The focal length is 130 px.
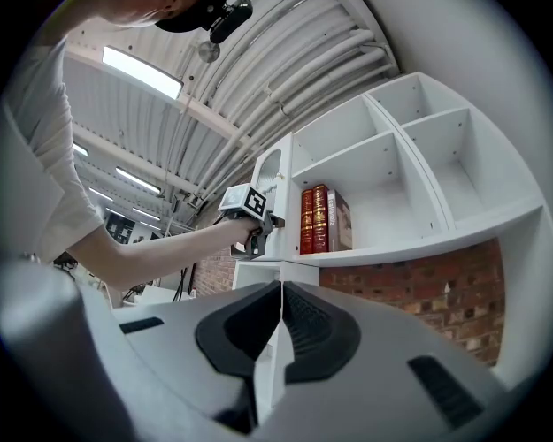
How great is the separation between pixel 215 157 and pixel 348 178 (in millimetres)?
2358

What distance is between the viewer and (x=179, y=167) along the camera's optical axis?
7.942 feet

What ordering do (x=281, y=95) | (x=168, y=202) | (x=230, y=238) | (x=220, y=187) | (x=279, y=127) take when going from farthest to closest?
(x=168, y=202)
(x=220, y=187)
(x=279, y=127)
(x=281, y=95)
(x=230, y=238)

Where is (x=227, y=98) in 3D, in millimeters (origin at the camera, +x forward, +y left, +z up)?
(1201, 587, 1444)

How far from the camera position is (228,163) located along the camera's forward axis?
173.2cm

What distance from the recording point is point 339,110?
469 mm

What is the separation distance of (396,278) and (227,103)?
2.165 m

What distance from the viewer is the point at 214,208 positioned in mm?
2538

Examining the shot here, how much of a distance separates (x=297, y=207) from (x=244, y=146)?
133.1 centimetres

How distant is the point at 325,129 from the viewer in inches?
22.58

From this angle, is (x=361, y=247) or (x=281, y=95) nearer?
(x=361, y=247)

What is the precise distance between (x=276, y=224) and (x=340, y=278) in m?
0.398

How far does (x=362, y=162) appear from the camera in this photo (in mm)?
386

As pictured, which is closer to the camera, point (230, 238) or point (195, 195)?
point (230, 238)

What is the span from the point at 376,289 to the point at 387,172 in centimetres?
44.3

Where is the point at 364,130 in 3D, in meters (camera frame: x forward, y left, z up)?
(0.521, -0.439, 0.457)

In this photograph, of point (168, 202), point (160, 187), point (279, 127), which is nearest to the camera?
point (279, 127)

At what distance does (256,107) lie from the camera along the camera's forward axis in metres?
1.322

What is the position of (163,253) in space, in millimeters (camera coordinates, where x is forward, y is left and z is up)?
(163, 168, -48)

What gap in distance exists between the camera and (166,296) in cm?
120.7

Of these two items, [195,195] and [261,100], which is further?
[195,195]

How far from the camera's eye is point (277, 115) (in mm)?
1050

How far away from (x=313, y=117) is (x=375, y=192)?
105.9 centimetres
